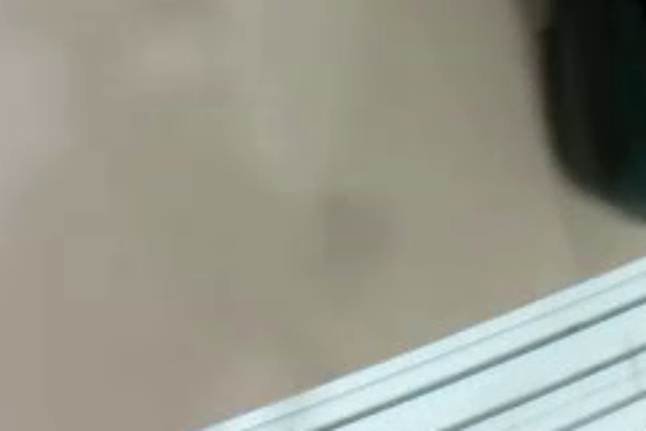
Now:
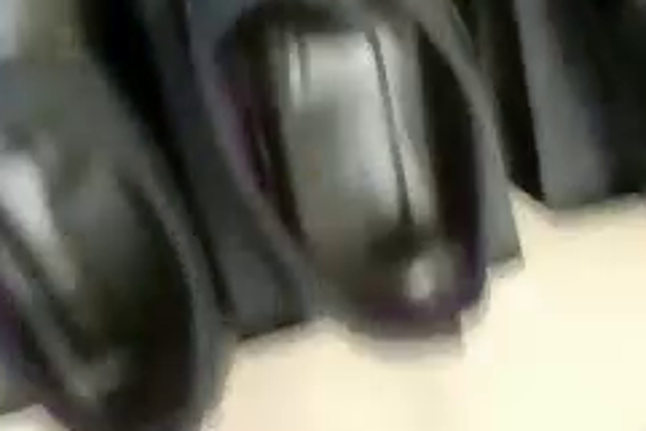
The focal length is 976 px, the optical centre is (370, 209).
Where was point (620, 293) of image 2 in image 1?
out of view
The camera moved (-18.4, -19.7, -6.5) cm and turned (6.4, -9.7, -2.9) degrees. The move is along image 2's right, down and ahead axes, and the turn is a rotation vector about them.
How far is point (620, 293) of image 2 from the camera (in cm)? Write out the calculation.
In image 1: out of view, so can't triangulate
Depth by eye ≈ 42.1 cm
